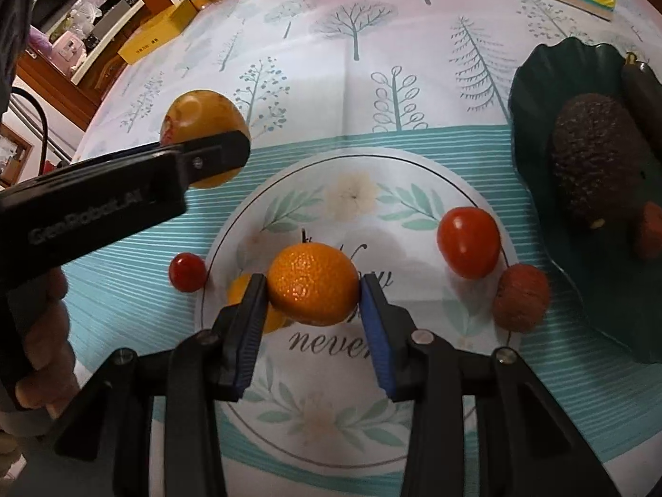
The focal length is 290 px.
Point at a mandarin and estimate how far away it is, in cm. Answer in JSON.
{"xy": [312, 281], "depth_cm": 10.6}
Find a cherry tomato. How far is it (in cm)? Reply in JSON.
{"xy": [187, 271], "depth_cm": 17.6}
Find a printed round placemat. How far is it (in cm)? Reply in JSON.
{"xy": [359, 426], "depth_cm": 12.0}
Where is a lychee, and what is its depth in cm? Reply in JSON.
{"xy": [521, 297], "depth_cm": 9.8}
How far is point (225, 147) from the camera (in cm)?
12.7
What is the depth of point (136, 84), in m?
0.429
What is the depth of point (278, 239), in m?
0.186
